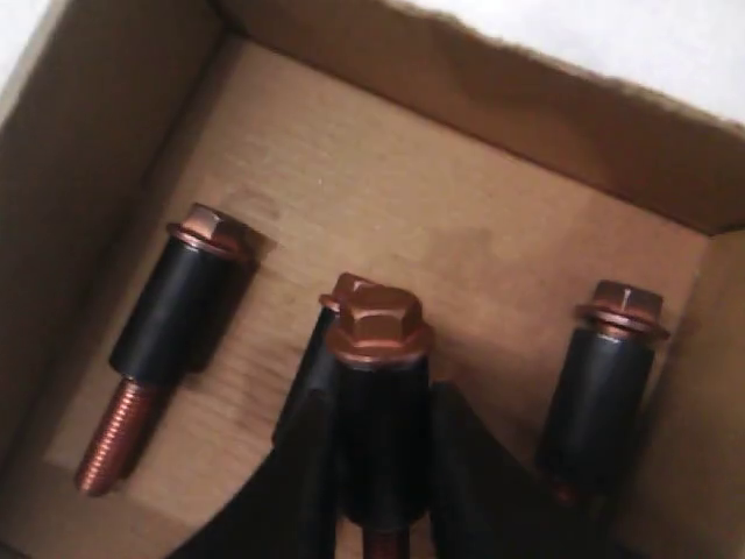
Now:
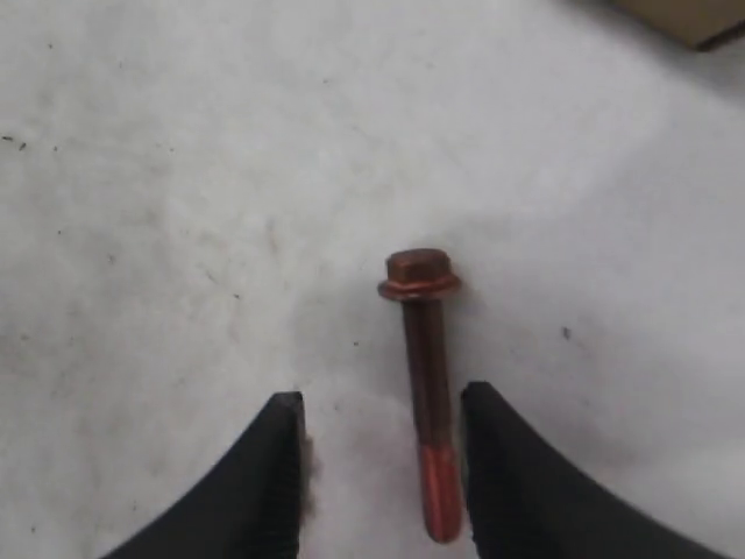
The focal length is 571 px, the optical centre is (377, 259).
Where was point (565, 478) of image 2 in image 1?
on the gripper
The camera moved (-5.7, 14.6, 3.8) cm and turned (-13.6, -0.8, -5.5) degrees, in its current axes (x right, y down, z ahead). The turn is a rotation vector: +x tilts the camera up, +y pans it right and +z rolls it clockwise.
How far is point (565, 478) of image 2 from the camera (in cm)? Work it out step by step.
Same point in image 1: it moves with the camera, so can't triangulate
Depth ≈ 7.7 cm
